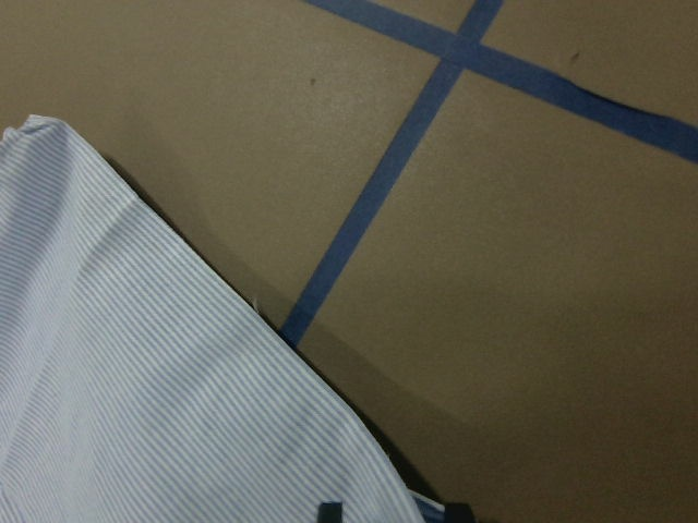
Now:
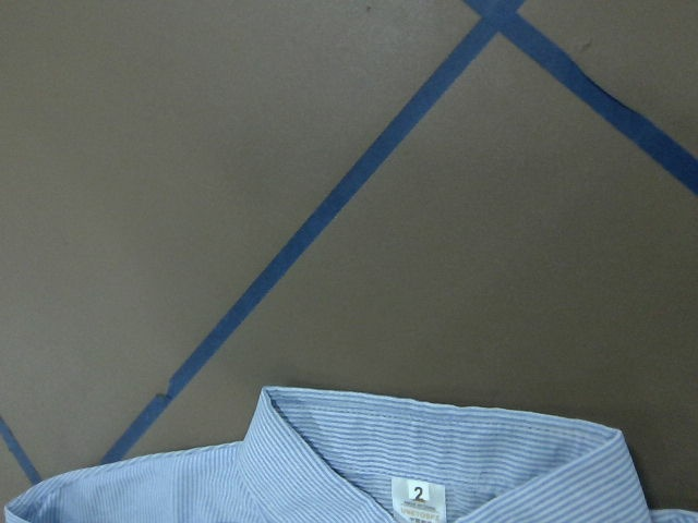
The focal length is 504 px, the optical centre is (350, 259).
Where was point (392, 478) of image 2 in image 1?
out of view
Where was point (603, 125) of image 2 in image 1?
[623, 140]
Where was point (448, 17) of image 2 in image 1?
[403, 68]
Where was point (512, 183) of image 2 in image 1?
[524, 235]
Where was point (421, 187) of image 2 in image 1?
[411, 264]
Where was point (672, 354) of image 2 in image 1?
out of view
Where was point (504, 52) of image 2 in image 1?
[476, 88]
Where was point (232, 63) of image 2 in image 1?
[176, 172]
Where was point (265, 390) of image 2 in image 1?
out of view
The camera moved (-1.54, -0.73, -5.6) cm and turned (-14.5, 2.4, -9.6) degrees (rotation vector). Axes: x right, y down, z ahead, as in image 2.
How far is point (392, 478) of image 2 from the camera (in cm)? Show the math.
Same point in image 1: out of view, so can't triangulate
Depth by eye ≈ 23.8 cm
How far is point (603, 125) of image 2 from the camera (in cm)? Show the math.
Same point in image 1: (623, 140)
Lens distortion: small
Corrected for the turn = (623, 140) rotated by (14.5, -2.4, 9.6) degrees = (646, 50)
Shift in y = 50 − 125 = -75 px
Pixels from centre = 50 − 259 = -209 px
Depth = (focal length × move down − pixels from centre × move ahead) ÷ shift = (504 × (-0.73) − (-209) × (-5.6)) ÷ (-75) = (-367.92 − 1170.4) ÷ (-75) = -1538.32 ÷ (-75) = 20.5 cm
